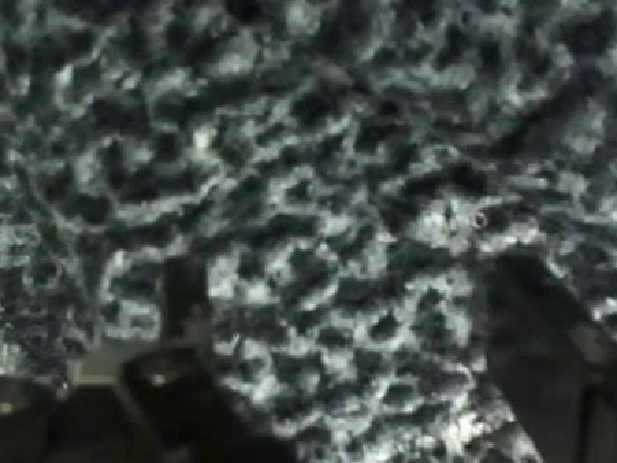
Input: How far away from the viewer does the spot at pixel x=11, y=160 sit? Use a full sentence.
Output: In camera coordinates, the spot at pixel x=11, y=160 has a depth of 250 mm.
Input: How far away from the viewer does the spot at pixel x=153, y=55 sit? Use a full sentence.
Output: In camera coordinates, the spot at pixel x=153, y=55 has a depth of 203 mm.
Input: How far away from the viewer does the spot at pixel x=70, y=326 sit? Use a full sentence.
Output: In camera coordinates, the spot at pixel x=70, y=326 has a depth of 279 mm.
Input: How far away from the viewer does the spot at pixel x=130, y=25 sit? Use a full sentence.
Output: In camera coordinates, the spot at pixel x=130, y=25 has a depth of 201 mm.
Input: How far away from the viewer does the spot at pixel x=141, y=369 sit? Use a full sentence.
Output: In camera coordinates, the spot at pixel x=141, y=369 has a depth of 123 mm.
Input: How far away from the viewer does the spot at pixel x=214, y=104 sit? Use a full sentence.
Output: In camera coordinates, the spot at pixel x=214, y=104 has a depth of 208 mm.
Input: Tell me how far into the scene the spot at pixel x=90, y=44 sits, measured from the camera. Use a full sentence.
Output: Seen from the camera, the spot at pixel x=90, y=44 lies at a depth of 201 mm.
